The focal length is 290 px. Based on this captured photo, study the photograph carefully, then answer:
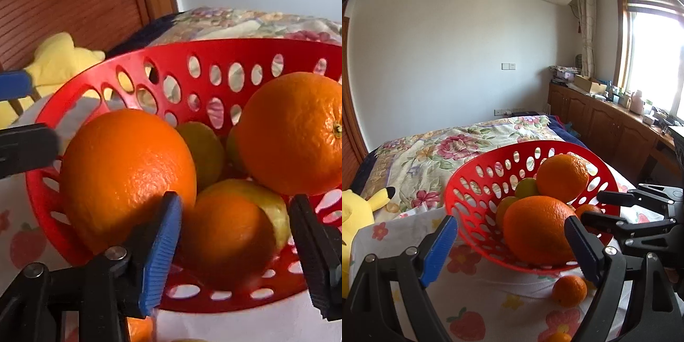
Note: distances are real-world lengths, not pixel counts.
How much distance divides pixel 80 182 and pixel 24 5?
855mm

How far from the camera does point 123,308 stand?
0.239 ft

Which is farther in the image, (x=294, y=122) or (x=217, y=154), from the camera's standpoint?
(x=217, y=154)

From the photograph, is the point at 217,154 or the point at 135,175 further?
the point at 217,154

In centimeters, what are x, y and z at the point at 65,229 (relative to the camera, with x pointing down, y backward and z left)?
(3.3, -15.0, 5.9)

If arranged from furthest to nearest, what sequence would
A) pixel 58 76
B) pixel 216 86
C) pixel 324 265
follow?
1. pixel 58 76
2. pixel 216 86
3. pixel 324 265

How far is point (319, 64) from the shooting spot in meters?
0.20

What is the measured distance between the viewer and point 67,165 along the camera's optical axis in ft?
0.45

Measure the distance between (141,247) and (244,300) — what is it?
46 mm

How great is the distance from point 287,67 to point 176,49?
101mm

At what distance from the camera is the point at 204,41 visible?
24.3 cm

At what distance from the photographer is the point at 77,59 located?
0.63m

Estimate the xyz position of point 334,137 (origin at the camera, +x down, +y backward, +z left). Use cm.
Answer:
(-1.5, -12.1, -7.8)

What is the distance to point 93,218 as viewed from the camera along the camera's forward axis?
0.12 metres

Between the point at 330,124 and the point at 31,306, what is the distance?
0.14 m

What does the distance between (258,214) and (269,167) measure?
0.113ft

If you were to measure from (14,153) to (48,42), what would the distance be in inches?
26.04

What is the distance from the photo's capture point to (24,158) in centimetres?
10.7

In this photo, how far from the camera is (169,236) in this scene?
0.10m

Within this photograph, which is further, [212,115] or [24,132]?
[212,115]

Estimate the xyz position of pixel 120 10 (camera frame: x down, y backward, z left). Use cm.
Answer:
(-61.9, -100.8, 22.9)

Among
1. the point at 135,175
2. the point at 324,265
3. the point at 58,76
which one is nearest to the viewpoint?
the point at 324,265

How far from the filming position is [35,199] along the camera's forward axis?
0.15 meters
